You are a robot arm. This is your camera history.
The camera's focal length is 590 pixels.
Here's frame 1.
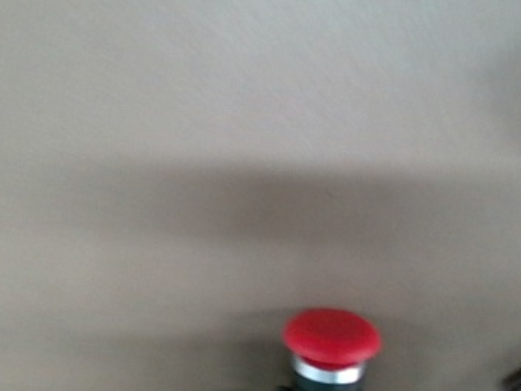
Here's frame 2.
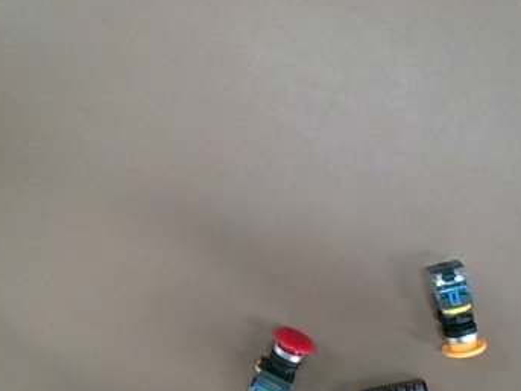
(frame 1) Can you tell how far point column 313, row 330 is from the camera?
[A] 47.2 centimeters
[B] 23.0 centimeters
[B] 23.0 centimeters
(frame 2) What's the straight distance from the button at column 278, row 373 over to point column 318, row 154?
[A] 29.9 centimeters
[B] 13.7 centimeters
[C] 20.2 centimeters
[C] 20.2 centimeters
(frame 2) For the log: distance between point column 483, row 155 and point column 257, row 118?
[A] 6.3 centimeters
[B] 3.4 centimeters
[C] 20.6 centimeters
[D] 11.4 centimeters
[C] 20.6 centimeters
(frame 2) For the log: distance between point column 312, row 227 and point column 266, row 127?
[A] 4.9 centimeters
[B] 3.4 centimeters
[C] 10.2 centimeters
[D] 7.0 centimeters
[C] 10.2 centimeters
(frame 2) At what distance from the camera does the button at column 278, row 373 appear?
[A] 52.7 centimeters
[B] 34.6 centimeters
[A] 52.7 centimeters
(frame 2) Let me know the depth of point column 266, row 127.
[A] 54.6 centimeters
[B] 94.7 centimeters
[A] 54.6 centimeters
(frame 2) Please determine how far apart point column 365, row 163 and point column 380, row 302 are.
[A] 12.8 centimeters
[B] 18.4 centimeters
[A] 12.8 centimeters
